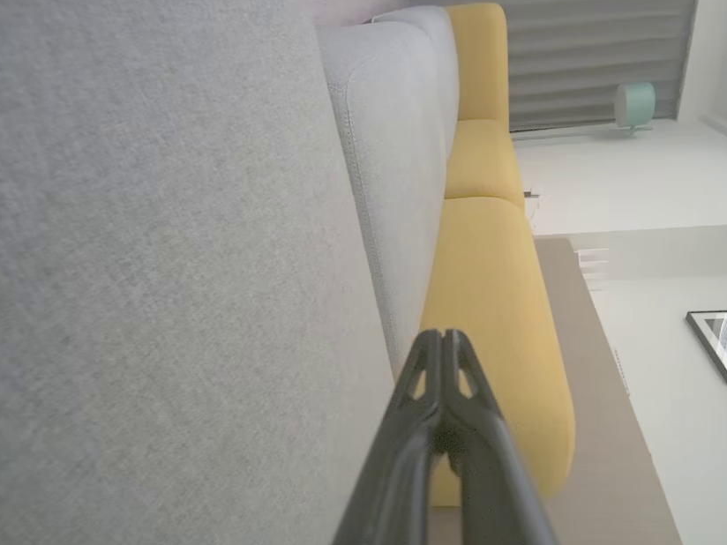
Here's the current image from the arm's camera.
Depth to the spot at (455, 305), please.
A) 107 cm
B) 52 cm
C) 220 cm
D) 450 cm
A)
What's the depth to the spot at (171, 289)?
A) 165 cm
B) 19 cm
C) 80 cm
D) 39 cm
B)
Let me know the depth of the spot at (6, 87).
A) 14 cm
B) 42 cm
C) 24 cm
A)
